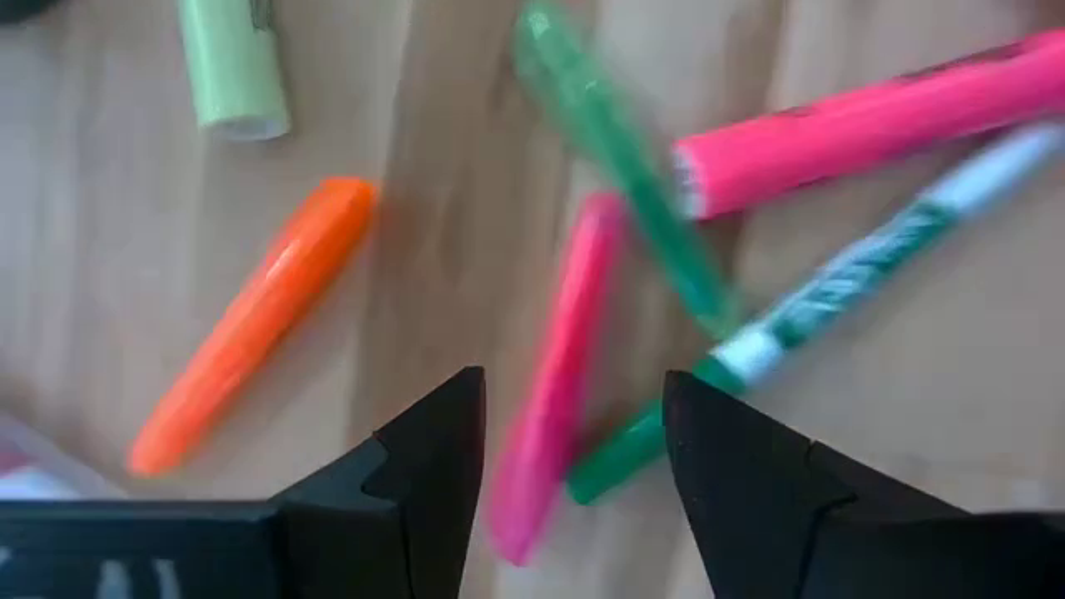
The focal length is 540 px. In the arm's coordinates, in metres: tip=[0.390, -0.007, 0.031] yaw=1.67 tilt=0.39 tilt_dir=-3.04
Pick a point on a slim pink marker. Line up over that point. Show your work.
Slim pink marker: at (558, 360)
Where the gripper would land: (579, 388)
Offset right in the image ~ -0.005 m
Offset up in the image ~ 0.008 m
Image right, in the arm's axes = (cos(yaw), sin(yaw)) = (cos(1.67), sin(1.67)) = (-0.099, 0.995)
Image up, in the arm's axes = (-sin(yaw), cos(yaw)) = (-0.995, -0.099)
Move = offset right * image right + offset up * image up = -0.005 * (-0.099, 0.995) + 0.008 * (-0.995, -0.099) = (-0.007, -0.006) m
Target = tip + move = (0.390, -0.007) + (-0.007, -0.006) = (0.383, -0.013) m
Length of the move = sqrt((-0.007)**2 + (-0.006)**2) = 0.009 m
Lined up to begin with (within 0.02 m)? 0.009 < 0.02, so yes
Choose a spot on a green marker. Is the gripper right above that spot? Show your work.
Green marker: at (619, 158)
Where the gripper would land: (579, 388)
Offset right in the image ~ 0.008 m
Offset up in the image ~ 0.054 m
Image right, in the arm's axes = (cos(yaw), sin(yaw)) = (cos(1.67), sin(1.67)) = (-0.099, 0.995)
Image up, in the arm's axes = (-sin(yaw), cos(yaw)) = (-0.995, -0.099)
Move = offset right * image right + offset up * image up = 0.008 * (-0.099, 0.995) + 0.054 * (-0.995, -0.099) = (-0.055, 0.003) m
Target = tip + move = (0.390, -0.007) + (-0.055, 0.003) = (0.335, -0.004) m
Length of the move = sqrt((-0.055)**2 + 0.003**2) = 0.055 m
Lined up (within 0.02 m)? 0.055 >= 0.02, so no
